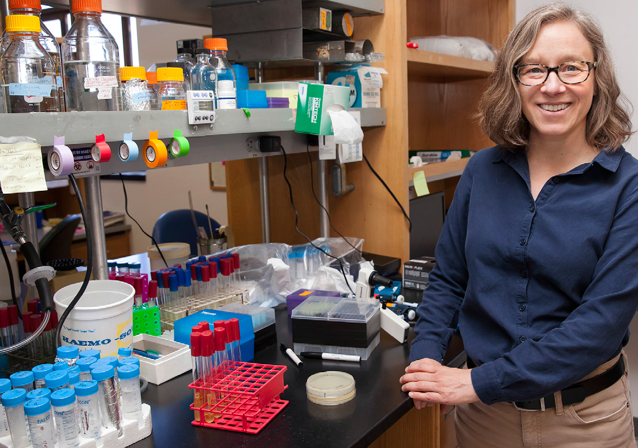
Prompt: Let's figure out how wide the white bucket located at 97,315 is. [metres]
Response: The white bucket located at 97,315: about 0.14m.

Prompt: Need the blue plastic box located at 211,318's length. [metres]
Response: around 0.16m

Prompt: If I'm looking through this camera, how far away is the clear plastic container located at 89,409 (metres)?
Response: 1.39m.

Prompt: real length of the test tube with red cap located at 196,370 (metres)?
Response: About 0.16m.

